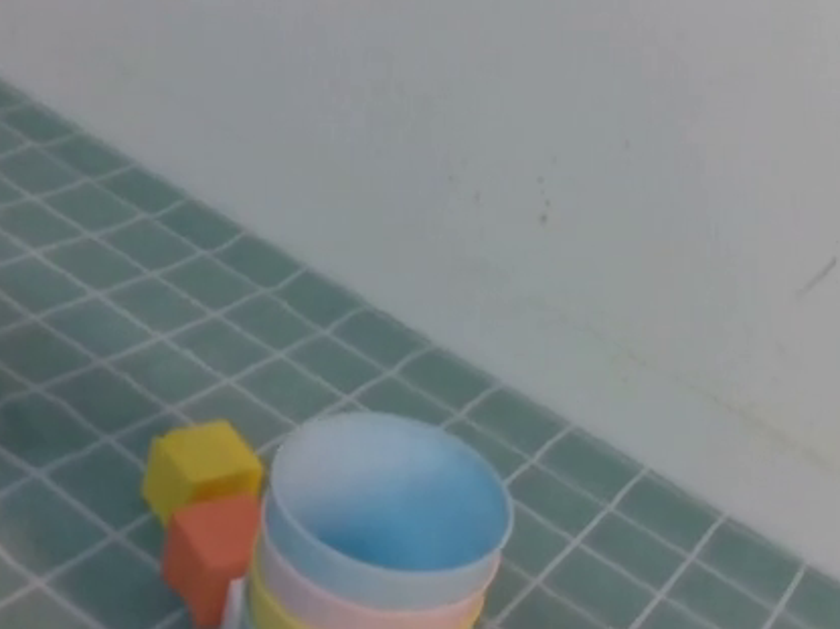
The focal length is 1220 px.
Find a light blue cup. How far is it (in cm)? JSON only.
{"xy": [387, 512], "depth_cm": 40.3}
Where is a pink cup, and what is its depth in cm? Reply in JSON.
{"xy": [334, 617], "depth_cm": 36.1}
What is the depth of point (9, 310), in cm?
58.8
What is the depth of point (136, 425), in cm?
55.0
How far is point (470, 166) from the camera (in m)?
0.635
